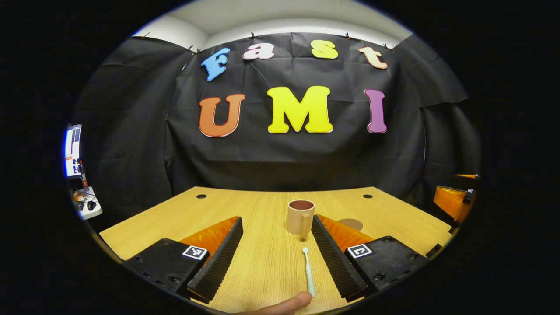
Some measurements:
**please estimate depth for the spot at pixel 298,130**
66.0cm

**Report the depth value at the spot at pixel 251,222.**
39.5cm

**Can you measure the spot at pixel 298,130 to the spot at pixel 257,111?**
24.1cm

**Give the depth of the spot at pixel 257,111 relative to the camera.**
68.1cm

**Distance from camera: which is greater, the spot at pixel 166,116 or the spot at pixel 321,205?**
The spot at pixel 166,116

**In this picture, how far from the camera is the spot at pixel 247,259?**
23.0cm

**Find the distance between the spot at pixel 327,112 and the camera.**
63.9cm

